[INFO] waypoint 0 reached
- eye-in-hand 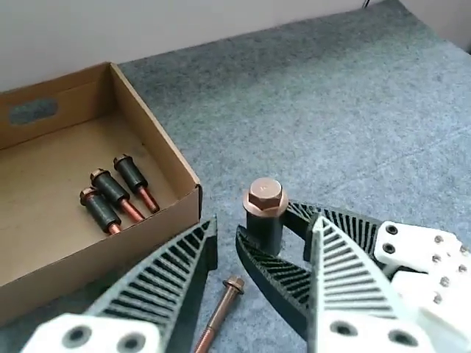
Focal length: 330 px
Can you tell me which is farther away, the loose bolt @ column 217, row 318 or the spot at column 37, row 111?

the spot at column 37, row 111

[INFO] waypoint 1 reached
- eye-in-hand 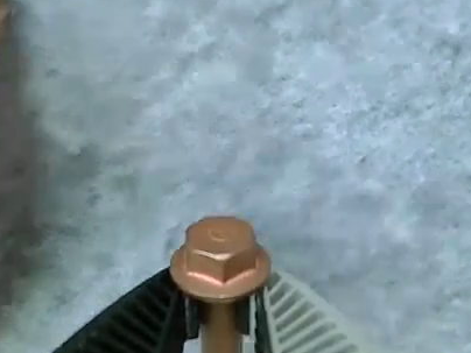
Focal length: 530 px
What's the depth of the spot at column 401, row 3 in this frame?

10.4 cm

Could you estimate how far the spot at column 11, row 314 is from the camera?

14.1 cm

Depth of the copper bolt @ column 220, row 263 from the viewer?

10.7 cm

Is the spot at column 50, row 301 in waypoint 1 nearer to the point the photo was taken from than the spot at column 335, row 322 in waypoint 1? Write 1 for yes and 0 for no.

0

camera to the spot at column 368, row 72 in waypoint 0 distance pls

49.2 cm

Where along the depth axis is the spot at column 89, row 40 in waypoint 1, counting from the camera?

10.5 cm

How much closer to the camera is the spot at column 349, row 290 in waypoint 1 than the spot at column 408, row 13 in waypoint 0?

47.6 cm

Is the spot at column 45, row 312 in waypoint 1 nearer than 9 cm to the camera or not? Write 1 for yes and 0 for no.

0

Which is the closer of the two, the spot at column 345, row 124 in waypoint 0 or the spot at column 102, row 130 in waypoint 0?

the spot at column 102, row 130 in waypoint 0

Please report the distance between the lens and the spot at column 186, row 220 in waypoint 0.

28.1 cm

